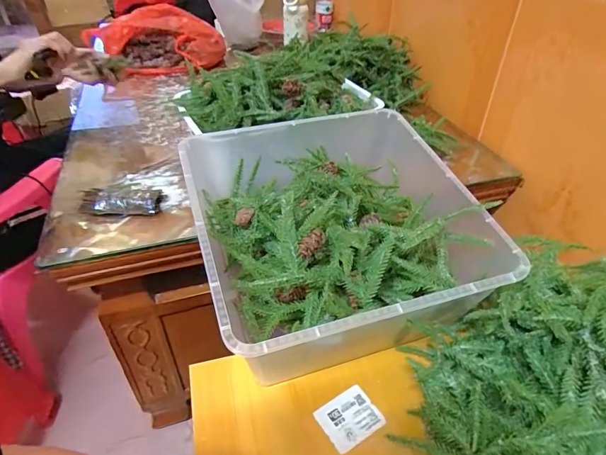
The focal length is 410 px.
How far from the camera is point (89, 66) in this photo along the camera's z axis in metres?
0.806

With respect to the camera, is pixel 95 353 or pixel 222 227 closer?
pixel 222 227

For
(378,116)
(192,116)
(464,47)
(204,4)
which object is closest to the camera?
(378,116)

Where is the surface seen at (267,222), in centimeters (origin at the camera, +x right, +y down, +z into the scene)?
(-4.0, -0.6, 46.0)

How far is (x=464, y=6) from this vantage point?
124.2 cm

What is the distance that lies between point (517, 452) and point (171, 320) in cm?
56.1

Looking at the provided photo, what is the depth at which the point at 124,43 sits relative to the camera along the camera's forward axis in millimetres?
1203

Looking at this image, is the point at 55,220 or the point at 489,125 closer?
the point at 55,220

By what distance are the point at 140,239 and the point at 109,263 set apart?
0.053m

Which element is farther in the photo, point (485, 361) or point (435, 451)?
point (485, 361)

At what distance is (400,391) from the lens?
1.462 feet

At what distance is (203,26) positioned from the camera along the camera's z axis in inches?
50.34

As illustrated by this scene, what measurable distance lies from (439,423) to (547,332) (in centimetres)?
13.2

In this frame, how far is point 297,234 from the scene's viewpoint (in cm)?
40.3

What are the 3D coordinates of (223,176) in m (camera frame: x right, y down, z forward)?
(-0.121, -0.078, 0.614)

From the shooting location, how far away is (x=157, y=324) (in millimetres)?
709

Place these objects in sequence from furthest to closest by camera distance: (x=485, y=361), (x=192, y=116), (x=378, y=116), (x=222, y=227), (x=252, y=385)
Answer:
(x=192, y=116) > (x=378, y=116) > (x=222, y=227) > (x=252, y=385) > (x=485, y=361)

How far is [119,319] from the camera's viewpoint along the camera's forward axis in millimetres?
674

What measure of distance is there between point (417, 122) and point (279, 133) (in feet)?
1.258

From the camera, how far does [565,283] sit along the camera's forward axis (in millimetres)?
418

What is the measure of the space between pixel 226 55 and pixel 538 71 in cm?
88.6

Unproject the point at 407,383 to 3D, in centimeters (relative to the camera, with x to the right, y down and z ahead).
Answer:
(11.6, 17.3, 44.9)

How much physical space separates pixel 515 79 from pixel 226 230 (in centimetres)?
59.4
